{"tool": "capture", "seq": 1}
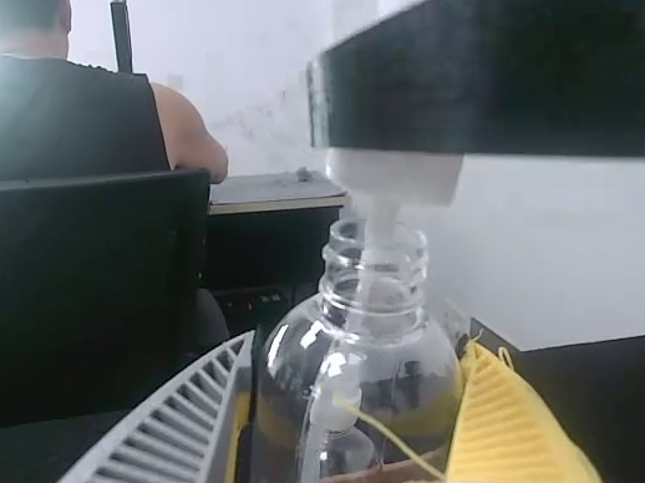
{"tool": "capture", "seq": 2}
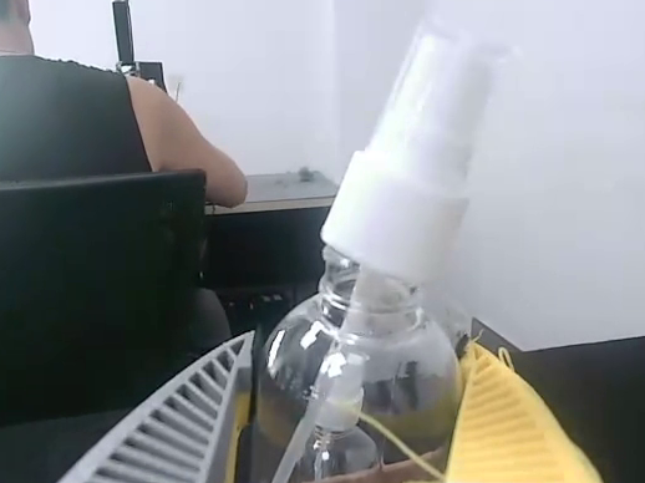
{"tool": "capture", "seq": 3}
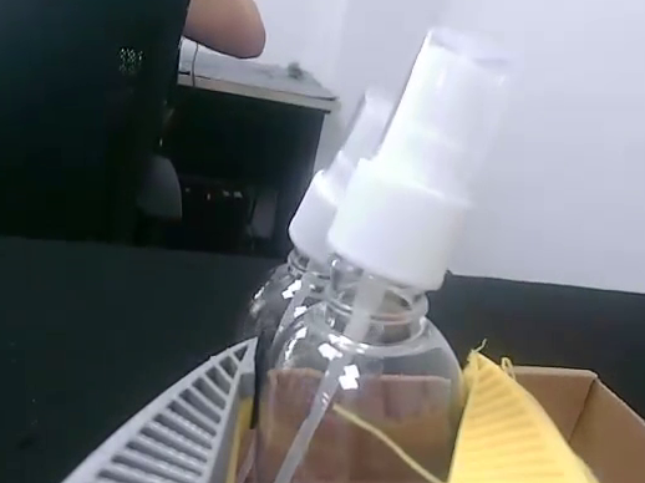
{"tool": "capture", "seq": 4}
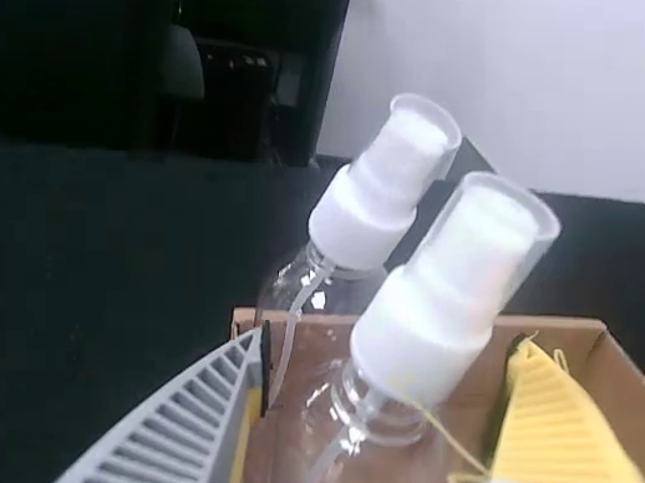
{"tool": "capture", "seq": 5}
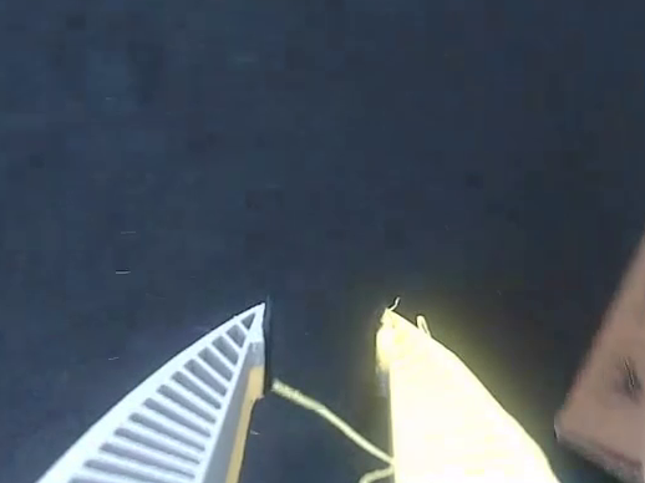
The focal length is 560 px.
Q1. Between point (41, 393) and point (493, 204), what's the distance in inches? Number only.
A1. 6.8

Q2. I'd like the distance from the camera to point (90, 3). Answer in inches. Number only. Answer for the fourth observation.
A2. 20.7

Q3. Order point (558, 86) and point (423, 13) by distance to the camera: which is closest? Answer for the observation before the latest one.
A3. point (558, 86)

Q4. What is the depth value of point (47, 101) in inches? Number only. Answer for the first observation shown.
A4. 27.3

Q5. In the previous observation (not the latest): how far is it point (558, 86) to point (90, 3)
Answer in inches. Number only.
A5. 34.7

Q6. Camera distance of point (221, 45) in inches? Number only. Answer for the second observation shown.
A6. 76.5

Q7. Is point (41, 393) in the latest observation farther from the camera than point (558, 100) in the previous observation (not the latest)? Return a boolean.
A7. False

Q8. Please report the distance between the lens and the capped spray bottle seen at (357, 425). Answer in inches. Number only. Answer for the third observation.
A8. 4.0

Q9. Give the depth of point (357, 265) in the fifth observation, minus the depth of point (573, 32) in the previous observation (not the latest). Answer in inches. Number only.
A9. -33.7

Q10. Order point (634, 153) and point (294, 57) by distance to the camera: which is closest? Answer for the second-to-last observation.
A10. point (634, 153)

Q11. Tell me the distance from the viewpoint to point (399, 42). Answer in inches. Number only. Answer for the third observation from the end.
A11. 61.7

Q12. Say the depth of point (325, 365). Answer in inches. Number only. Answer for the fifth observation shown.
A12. 7.9

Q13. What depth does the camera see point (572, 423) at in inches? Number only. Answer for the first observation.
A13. 17.4

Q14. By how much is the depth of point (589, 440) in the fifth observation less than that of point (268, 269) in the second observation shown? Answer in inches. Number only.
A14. 61.4

